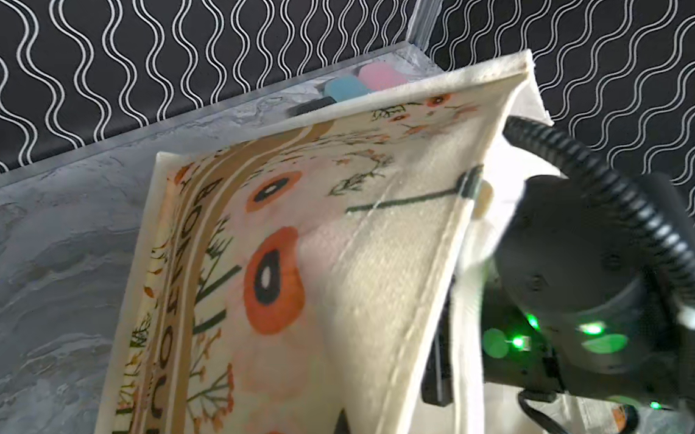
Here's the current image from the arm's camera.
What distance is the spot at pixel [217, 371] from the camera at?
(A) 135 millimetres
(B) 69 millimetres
A
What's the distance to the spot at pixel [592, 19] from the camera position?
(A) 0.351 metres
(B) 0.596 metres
B
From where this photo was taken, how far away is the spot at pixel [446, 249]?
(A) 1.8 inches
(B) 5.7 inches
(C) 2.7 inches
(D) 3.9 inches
D
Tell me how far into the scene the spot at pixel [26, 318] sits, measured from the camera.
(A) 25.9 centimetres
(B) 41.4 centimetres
B
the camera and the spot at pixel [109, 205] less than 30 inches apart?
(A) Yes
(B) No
A
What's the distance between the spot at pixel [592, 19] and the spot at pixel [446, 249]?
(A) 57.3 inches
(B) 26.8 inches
B
